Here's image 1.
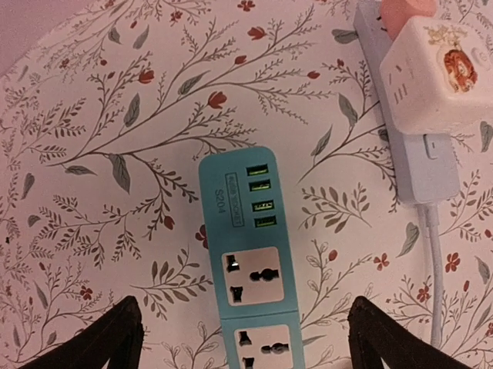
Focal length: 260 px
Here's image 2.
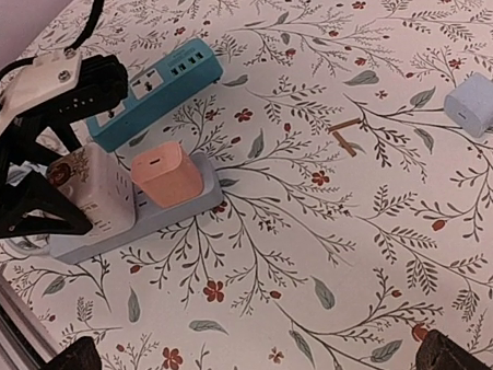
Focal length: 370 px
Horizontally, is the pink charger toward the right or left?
Left
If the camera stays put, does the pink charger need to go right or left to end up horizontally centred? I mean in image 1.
Left
